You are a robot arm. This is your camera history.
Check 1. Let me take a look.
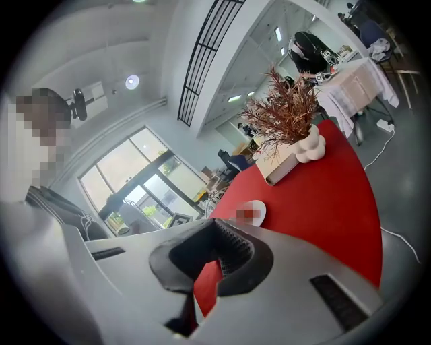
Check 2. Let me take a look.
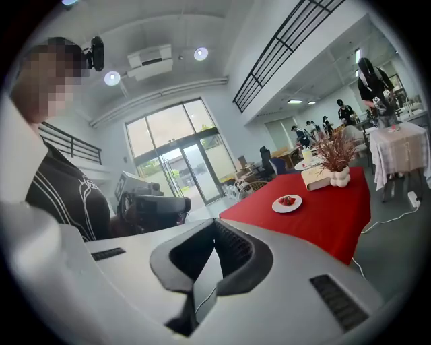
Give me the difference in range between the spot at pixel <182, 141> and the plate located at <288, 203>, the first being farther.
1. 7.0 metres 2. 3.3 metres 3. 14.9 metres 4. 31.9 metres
2
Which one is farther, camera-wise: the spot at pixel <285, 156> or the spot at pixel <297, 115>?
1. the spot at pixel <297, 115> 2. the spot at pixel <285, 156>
1
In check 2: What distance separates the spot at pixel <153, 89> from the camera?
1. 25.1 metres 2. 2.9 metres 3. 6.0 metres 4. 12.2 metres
2
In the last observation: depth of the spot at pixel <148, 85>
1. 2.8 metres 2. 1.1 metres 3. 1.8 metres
1
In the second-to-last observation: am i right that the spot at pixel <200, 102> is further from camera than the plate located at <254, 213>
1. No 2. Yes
2
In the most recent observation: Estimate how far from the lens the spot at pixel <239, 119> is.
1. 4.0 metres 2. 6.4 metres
1
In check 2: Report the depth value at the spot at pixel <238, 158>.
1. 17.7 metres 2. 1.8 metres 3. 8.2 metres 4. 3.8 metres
4
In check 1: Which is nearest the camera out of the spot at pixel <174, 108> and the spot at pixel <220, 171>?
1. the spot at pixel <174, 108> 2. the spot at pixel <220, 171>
2
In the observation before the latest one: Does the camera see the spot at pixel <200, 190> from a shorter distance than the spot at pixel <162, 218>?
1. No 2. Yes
1
